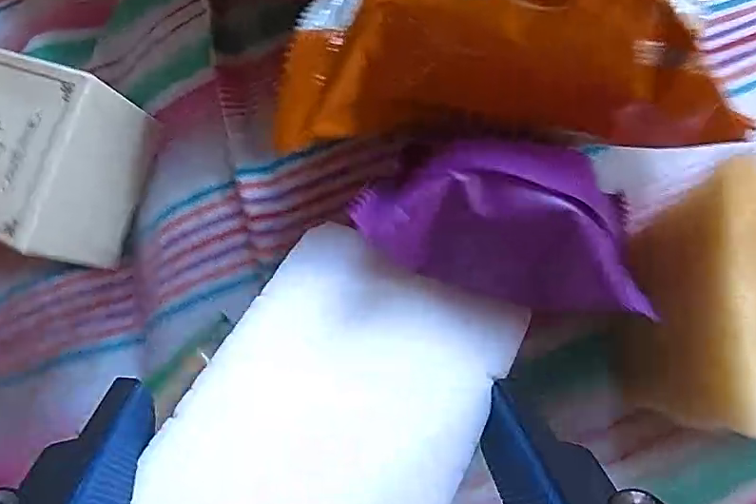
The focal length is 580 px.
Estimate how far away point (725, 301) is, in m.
0.089
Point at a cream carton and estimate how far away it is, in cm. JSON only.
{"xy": [15, 146], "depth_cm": 15.0}
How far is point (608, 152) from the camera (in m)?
0.159
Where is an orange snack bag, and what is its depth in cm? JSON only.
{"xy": [500, 42], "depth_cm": 12.0}
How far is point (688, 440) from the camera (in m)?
0.124
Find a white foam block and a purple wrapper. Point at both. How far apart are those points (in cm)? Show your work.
White foam block: pixel (319, 460), depth ≈ 10.6 cm
Purple wrapper: pixel (500, 232), depth ≈ 11.8 cm
Gap across the image ≈ 5.8 cm
Depth gap = 11.8 − 10.6 = 1.2 cm
Straight-line distance = √(gap across the image² + depth gap²) = √(5.8² + 1.2²) = 5.9 cm
